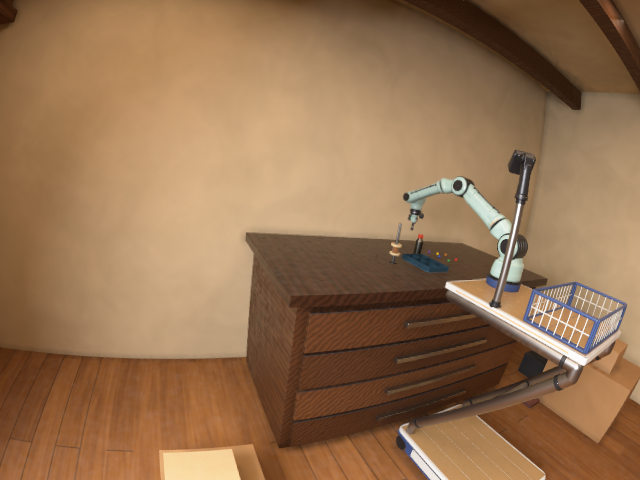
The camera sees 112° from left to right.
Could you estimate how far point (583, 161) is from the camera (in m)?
2.41

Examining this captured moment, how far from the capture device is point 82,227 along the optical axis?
1.53 m

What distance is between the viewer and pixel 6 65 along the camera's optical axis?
106.3cm

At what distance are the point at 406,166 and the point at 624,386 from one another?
2.19m

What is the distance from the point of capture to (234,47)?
5.251 feet

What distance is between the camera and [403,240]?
239.5 centimetres

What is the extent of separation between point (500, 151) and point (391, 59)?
1.38 m

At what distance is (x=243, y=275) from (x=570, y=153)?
3.23 meters

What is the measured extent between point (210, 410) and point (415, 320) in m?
1.21

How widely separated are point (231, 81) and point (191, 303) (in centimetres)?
135.1

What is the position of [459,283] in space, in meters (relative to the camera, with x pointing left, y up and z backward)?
(-0.599, -0.187, -1.313)

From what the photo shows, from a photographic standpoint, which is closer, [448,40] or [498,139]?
[448,40]

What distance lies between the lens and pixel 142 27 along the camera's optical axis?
4.468 ft

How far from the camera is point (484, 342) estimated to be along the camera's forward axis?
5.687 ft

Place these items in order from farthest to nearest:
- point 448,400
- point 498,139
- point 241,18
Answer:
point 498,139, point 448,400, point 241,18

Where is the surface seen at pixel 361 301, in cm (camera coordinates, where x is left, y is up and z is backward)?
(-16.3, -24.2, -126.8)

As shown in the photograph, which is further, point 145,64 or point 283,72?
point 283,72

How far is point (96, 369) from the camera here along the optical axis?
5.327ft

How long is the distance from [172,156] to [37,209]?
898 millimetres

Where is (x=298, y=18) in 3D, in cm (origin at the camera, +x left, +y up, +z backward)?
(13.1, 134.7, -167.7)

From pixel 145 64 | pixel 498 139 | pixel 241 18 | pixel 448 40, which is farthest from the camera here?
pixel 498 139

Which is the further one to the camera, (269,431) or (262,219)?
(262,219)

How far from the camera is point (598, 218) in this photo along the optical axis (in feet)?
7.49
